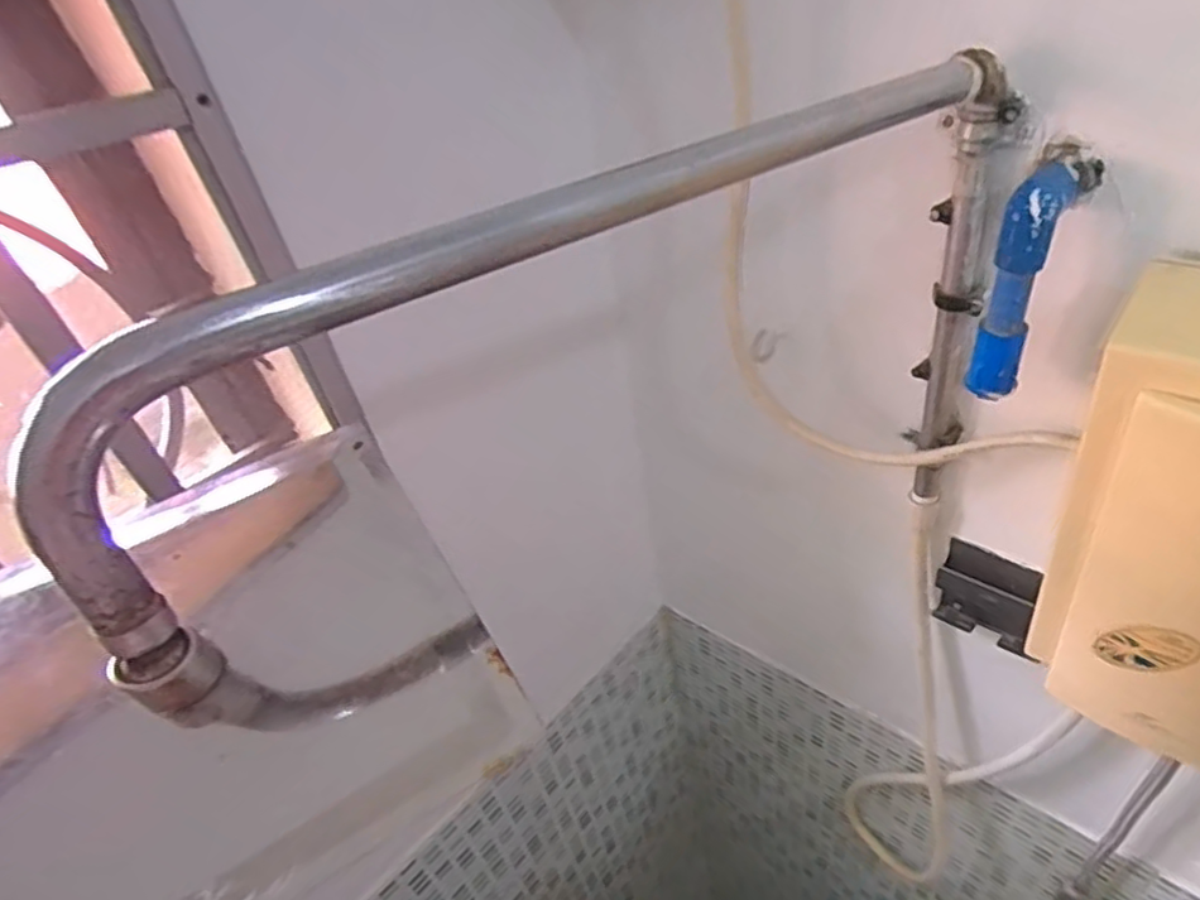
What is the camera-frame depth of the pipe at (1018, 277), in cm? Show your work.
Edges: (1058, 159), (976, 395)
Physical size parallel to the image plane ≈ 14.5 cm
Size in pixels = sqrt((1058 - 976)^2 + (395 - 159)^2) = 250 px
Focal length ≈ 730 px
Distance = focal length * physical size / size in pixels = 730 * 14.5 / 250 = 42.3 cm
